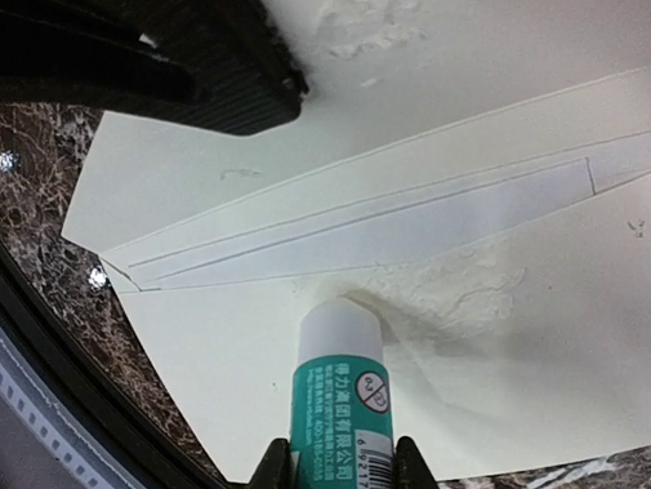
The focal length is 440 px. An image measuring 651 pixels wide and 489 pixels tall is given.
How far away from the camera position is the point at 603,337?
9.7cm

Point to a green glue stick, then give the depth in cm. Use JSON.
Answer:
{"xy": [339, 392], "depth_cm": 8.7}

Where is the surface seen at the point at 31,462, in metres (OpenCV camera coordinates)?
(-0.223, 0.166, 0.257)

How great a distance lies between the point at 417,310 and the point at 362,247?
0.86 inches

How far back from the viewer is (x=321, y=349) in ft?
0.32

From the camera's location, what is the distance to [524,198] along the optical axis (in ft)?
0.30

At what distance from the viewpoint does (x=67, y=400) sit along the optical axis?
19.5cm

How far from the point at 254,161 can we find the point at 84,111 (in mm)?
73

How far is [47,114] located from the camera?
0.444 ft

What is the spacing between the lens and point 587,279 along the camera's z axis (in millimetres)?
94

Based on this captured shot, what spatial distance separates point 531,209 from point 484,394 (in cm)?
5.5

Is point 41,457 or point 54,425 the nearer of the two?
point 54,425

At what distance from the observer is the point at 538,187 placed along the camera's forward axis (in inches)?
3.55

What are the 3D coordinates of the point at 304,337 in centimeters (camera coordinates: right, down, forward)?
(-0.5, 2.2, 10.5)

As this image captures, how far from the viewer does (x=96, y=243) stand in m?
0.14

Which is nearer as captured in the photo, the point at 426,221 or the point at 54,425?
the point at 426,221

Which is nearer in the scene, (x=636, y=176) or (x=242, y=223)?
(x=636, y=176)

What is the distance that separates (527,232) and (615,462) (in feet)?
0.30
